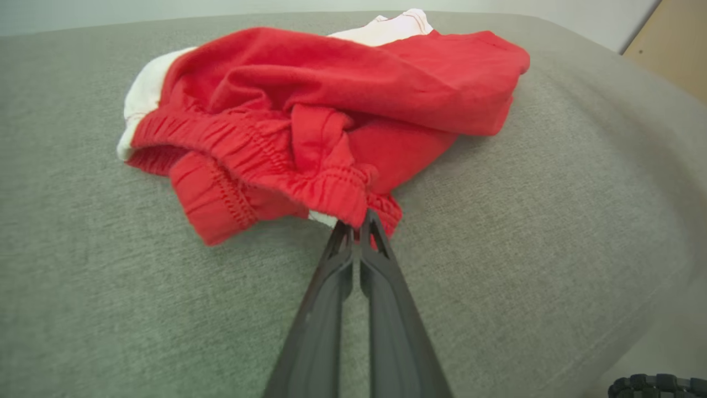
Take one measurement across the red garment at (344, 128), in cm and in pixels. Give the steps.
Physical span ≈ 20.4 cm
Edge pixels: (132, 142), (504, 119)
Span in pixels = √((504 - 132)² + (142 - 119)²) = 373 px
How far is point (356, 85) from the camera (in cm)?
11.5
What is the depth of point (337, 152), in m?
0.102
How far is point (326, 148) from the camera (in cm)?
10.4
